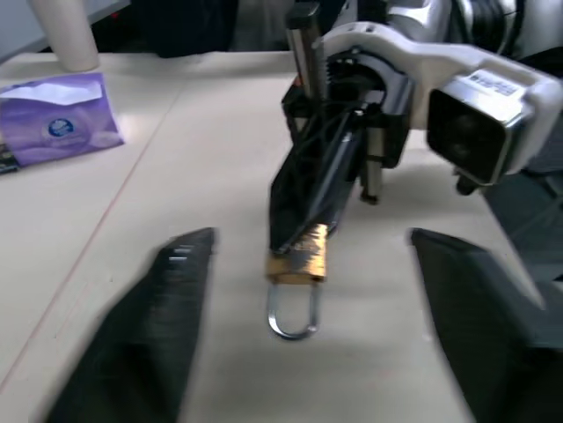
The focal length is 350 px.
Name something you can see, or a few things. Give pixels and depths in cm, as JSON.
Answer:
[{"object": "brass padlock", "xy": [298, 263], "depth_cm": 11.6}]

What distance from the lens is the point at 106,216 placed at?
33.4cm

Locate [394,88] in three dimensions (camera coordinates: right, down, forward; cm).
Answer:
(4.9, -5.4, 14.9)

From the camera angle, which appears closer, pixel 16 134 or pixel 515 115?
pixel 515 115

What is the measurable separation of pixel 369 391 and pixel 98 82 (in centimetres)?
43.5

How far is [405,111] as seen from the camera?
0.147m

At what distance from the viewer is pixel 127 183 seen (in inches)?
14.63

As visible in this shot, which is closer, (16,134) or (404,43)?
(404,43)

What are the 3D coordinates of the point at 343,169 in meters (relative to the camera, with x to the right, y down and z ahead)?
(0.024, -0.017, 0.138)

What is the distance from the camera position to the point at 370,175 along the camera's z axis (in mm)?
181

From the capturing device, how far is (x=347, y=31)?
0.164 meters

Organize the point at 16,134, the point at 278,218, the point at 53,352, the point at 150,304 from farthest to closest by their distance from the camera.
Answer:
the point at 16,134 → the point at 53,352 → the point at 278,218 → the point at 150,304

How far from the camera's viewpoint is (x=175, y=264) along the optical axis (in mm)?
76

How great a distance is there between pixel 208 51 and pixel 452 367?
2.419ft

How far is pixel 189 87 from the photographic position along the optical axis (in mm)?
558

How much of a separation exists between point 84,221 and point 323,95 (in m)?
0.278

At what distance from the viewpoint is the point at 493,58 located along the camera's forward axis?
0.146m

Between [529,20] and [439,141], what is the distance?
7.76 inches
